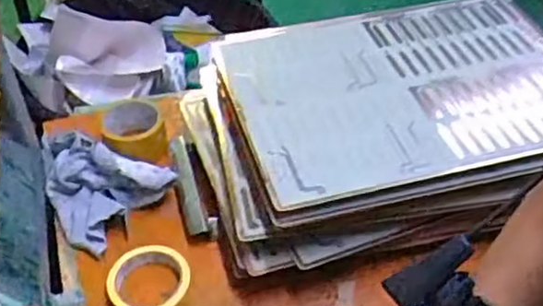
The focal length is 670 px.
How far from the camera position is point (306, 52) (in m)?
0.892

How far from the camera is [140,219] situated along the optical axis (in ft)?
2.835

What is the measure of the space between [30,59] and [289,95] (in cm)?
58.7

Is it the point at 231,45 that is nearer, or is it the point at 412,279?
the point at 412,279

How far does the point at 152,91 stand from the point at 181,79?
0.274 feet

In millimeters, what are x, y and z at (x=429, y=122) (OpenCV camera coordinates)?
(185, -36, 790)

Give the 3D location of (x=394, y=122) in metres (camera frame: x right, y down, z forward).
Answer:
(0.145, -0.037, 0.798)

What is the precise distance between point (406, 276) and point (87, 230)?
45.9cm

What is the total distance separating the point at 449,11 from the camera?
3.116ft

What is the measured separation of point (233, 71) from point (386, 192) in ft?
0.863

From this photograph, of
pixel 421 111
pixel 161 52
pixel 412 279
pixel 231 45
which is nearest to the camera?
pixel 412 279

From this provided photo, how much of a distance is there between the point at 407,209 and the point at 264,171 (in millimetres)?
168

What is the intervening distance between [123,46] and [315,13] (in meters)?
1.178

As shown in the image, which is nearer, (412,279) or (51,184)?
(412,279)

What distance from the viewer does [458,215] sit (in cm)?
78.6

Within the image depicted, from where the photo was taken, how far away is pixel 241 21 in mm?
1443

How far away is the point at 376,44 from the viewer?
909 mm

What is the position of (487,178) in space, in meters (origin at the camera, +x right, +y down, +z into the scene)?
(0.242, 0.028, 0.759)

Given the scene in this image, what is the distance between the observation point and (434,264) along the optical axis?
509 mm

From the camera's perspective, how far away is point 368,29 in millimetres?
924

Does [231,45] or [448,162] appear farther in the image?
[231,45]

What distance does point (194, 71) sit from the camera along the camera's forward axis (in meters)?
1.138

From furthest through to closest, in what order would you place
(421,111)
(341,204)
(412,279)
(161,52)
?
1. (161,52)
2. (421,111)
3. (341,204)
4. (412,279)
